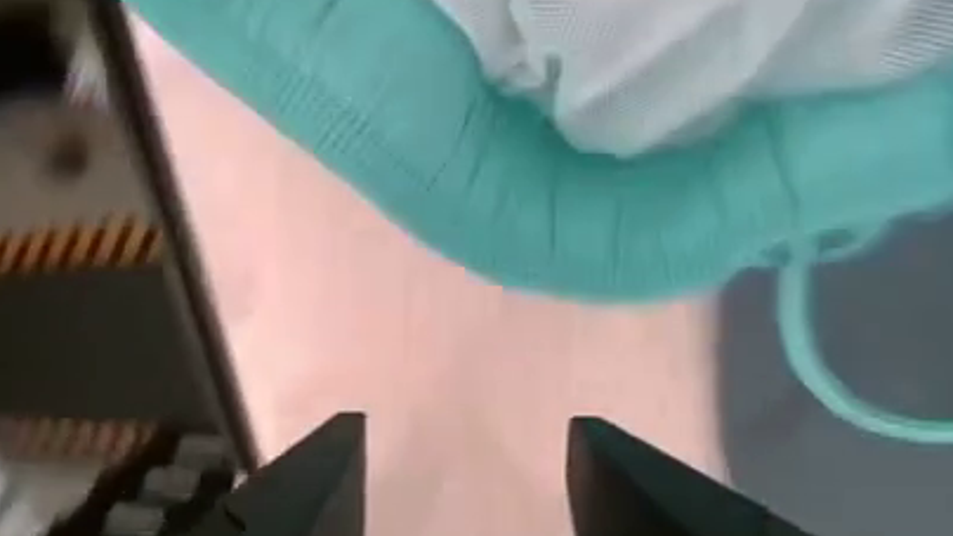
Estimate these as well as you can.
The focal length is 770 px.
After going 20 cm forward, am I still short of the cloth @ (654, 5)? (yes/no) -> No.
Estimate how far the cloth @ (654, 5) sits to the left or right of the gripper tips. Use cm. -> Roughly 6.1 cm right for the cloth @ (654, 5).
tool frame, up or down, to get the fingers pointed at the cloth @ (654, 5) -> The gripper should go up.
